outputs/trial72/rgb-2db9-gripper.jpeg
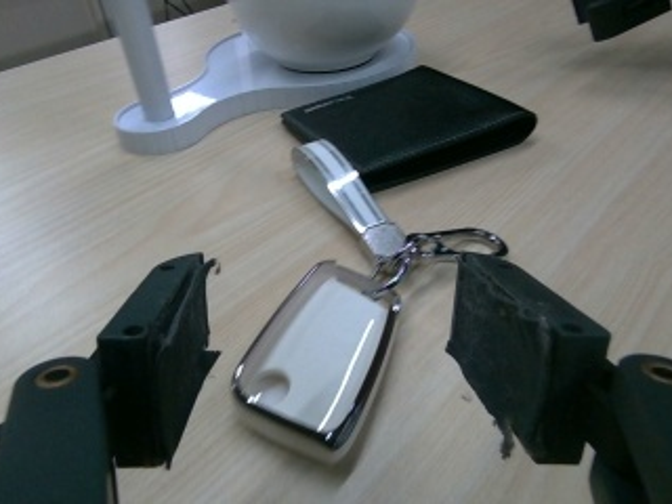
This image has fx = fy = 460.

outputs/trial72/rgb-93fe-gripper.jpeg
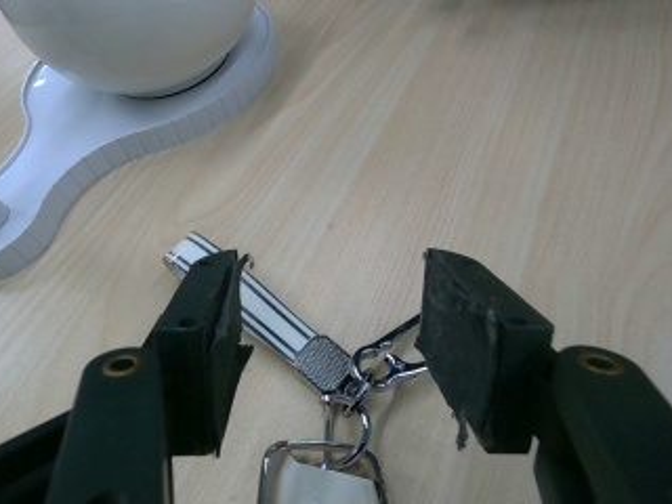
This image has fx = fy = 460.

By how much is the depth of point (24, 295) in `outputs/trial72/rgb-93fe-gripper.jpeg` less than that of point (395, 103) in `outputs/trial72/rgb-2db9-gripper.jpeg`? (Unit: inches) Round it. 3 inches
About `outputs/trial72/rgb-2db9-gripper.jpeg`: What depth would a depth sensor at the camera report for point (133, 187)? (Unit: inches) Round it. ~10 inches
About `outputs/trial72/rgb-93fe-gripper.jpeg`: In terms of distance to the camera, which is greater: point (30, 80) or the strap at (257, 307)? Point (30, 80)
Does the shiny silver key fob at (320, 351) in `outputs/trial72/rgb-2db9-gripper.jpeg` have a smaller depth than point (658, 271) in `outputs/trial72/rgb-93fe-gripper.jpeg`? Yes
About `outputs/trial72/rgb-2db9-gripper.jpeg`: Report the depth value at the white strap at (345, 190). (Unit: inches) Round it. ~8 inches
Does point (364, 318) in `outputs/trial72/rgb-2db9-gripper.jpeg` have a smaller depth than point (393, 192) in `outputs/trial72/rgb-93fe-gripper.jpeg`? Yes
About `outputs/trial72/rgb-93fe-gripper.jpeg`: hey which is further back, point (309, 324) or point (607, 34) Point (607, 34)
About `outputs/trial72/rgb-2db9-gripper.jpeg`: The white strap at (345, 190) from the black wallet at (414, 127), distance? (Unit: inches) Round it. ~3 inches
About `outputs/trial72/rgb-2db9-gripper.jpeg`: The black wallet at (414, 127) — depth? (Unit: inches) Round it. ~10 inches
